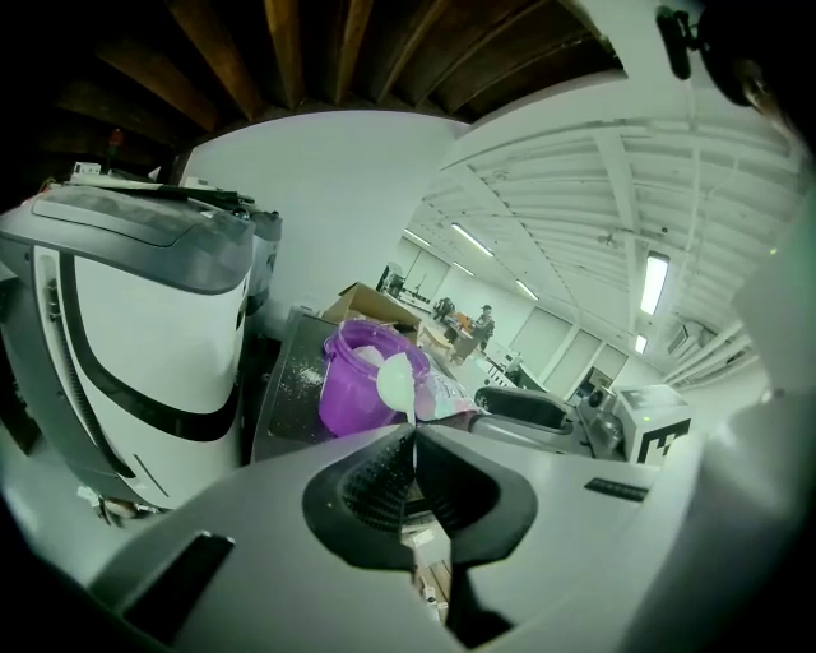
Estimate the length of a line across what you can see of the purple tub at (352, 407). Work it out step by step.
True span ≈ 21.4 cm
Opposite edges: (327, 427), (393, 333)
Apparent span = sqrt((393 - 327)^2 + (427 - 333)^2) = 115 px
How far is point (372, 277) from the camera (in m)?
1.768
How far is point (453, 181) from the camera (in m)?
2.338
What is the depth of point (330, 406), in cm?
28.4
